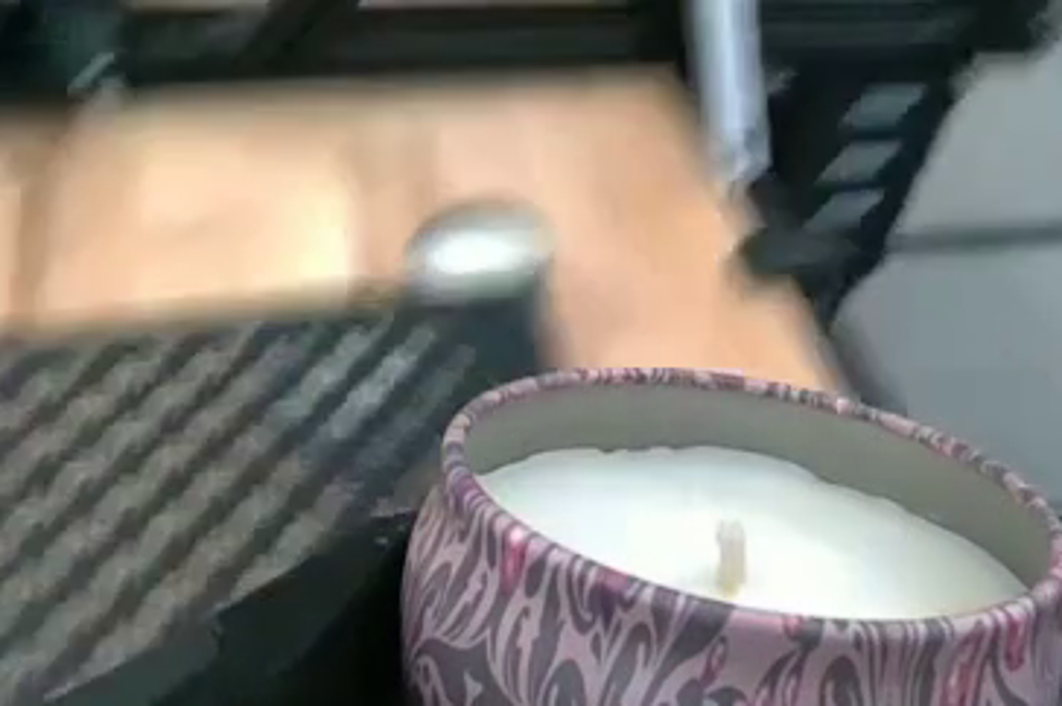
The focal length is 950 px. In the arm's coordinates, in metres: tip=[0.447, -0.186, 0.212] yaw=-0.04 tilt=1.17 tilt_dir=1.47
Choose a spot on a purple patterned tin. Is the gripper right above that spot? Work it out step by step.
Purple patterned tin: pixel (730, 643)
Going straight down, the gripper lands at: (722, 552)
Offset right in the picture ≈ -0.007 m
Offset up in the picture ≈ -0.030 m
Picture right, in the arm's axes = (cos(yaw), sin(yaw)) = (cos(-0.04), sin(-0.04)) = (0.999, -0.040)
Picture up, in the arm's axes = (-sin(yaw), cos(yaw)) = (0.040, 0.999)
Move = offset right * picture right + offset up * picture up = -0.007 * (0.999, -0.040) + (-0.030) * (0.040, 0.999) = (-0.008, -0.030) m
Goal = tip + move = (0.447, -0.186) + (-0.008, -0.030) = (0.439, -0.216) m
Distance to move = sqrt((-0.008)^2 + (-0.030)^2) = 0.031 m
Lined up (within 0.02 m)? 0.031 >= 0.02, so no
